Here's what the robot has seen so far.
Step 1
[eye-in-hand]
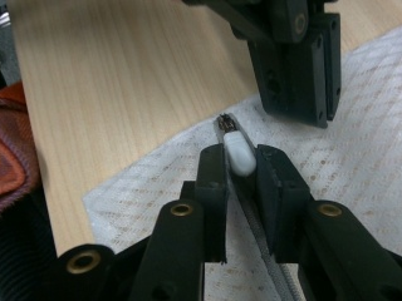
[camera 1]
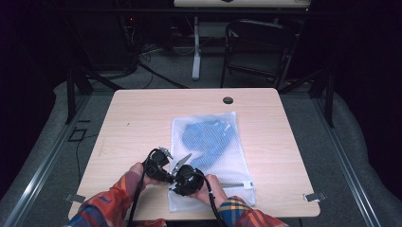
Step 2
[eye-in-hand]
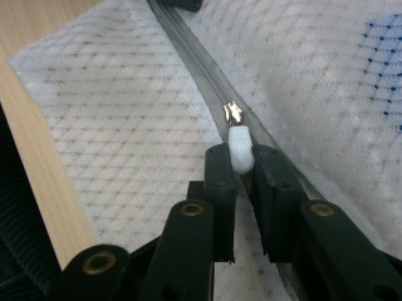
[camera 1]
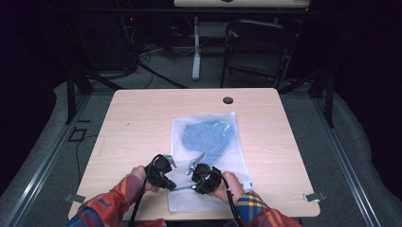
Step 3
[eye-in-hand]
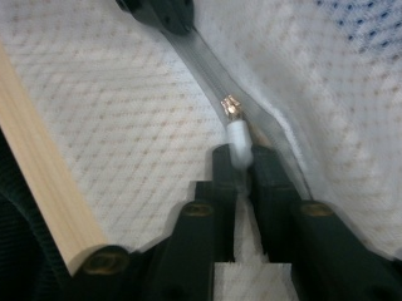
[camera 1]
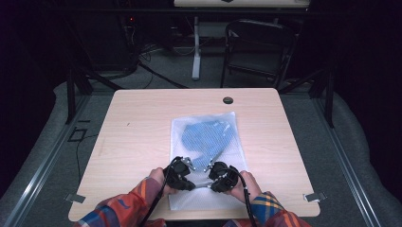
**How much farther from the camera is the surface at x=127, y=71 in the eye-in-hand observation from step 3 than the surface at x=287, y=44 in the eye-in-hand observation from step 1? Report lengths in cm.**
5.0cm

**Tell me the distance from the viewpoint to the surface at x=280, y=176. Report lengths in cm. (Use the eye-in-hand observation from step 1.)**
7.0cm

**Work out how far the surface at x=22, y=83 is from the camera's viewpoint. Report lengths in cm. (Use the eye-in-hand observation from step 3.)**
13.9cm

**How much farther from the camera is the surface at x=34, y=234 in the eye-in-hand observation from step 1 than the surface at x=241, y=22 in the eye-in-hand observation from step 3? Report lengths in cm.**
3.2cm

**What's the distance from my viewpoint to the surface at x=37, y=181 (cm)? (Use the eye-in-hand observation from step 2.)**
13.3cm

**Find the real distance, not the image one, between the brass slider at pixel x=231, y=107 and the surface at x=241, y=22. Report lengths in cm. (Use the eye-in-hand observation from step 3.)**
4.2cm

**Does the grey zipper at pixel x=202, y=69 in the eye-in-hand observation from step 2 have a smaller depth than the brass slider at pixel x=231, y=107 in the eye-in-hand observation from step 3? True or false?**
false

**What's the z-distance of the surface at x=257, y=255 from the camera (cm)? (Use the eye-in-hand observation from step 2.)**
11.1cm

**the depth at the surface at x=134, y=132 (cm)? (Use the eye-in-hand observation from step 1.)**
13.5cm

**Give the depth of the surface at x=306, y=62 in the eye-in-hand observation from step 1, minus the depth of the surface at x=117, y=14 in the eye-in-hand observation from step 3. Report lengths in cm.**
-4.7cm

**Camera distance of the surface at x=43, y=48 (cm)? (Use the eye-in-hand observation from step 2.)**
13.8cm

